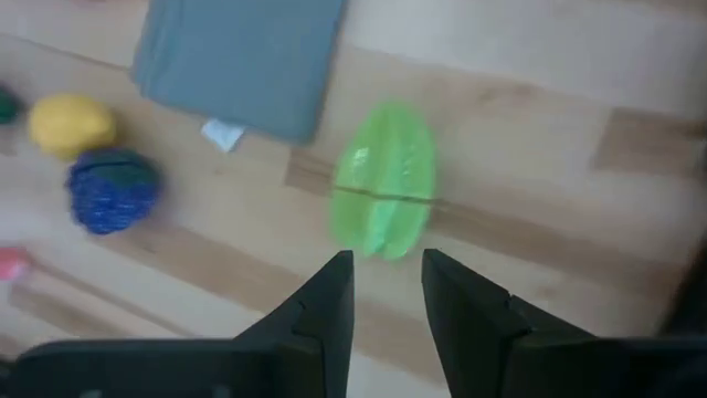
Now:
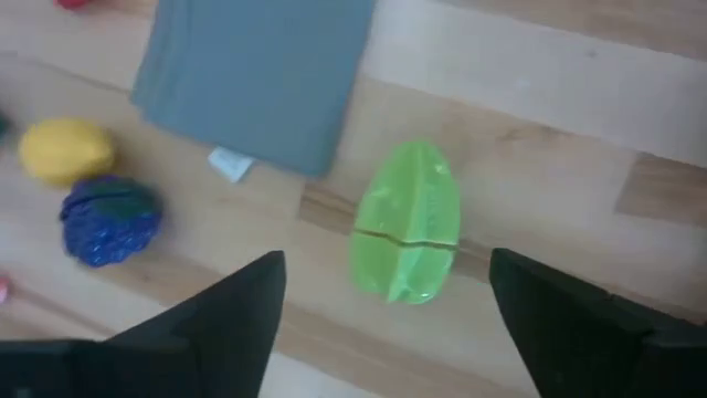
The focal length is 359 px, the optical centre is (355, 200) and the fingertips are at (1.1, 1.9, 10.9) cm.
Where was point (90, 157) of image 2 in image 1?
[92, 130]
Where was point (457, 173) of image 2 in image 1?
[435, 133]
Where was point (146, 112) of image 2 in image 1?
[143, 87]
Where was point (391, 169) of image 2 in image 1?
[367, 129]
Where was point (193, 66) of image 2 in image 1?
[185, 40]
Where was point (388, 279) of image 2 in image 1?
[364, 232]
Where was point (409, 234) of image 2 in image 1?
[382, 188]
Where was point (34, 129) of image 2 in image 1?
[41, 103]
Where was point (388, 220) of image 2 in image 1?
[363, 177]
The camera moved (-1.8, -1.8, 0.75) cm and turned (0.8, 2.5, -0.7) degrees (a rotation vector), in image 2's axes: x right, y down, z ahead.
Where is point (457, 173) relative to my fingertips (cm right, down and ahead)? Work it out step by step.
Same point in image 1: (435, 133)
Lens distortion: small
Corrected for the turn = (435, 133) rotated by (-0.8, -2.5, 0.7) degrees = (419, 140)
Shift in x = 419 - 457 = -38 px
Pixels from centre = 419 - 355 = 64 px
Depth = (focal length * move right - pixels from centre * move ahead) / shift = (359 * (-1.8) - 64 * 0.75) / (-38) = (-646.2 - 48) / (-38) = -694.2 / (-38) = 18.3 cm
Right of the camera = (x - centre x) * depth / focal length = (457 - 355) * 18.3 / 359 = 5.2 cm
Down from the camera = (y - centre y) * depth / focal length = (173 - 200) * 18.3 / 359 = -1.4 cm
From the fingertips = (right, down, depth) - fingertips = (5.2, -1.4, 18.3) - (1.1, 1.9, 10.9) = (4.1, -3.3, 7.4) cm
Would closing now pinch that exact spot? no
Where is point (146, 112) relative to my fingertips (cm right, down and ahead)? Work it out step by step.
Same point in image 1: (143, 87)
Lens distortion: small
Corrected for the turn = (143, 87) rotated by (-0.8, -2.5, 0.7) degrees = (124, 87)
Shift in y = 87 - 112 = -25 px
Pixels from centre = 87 - 200 = -113 px
Depth = (focal length * move down - pixels from centre * move ahead) / shift = (359 * (-1.8) - (-113) * 0.75) / (-25) = (-646.2 - (-84.75)) / (-25) = -561.45 / (-25) = 22.5 cm
Right of the camera ≈ -13.3 cm
Down from the camera ≈ -5.6 cm
From the fingertips = (right, down, depth) - fingertips = (-13.3, -5.6, 22.5) - (1.1, 1.9, 10.9) = (-14.4, -7.5, 11.6) cm
Would closing now pinch that exact spot? no
